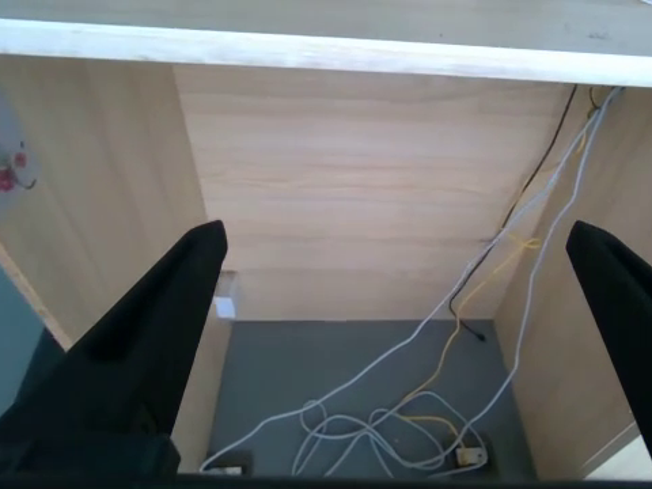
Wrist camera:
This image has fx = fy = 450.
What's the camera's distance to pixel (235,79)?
71 cm.

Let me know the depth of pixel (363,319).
117 cm.

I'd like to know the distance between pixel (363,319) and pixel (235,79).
69 cm.

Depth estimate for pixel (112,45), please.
27 cm.

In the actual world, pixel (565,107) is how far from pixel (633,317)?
77 cm.

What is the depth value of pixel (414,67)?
27 cm.

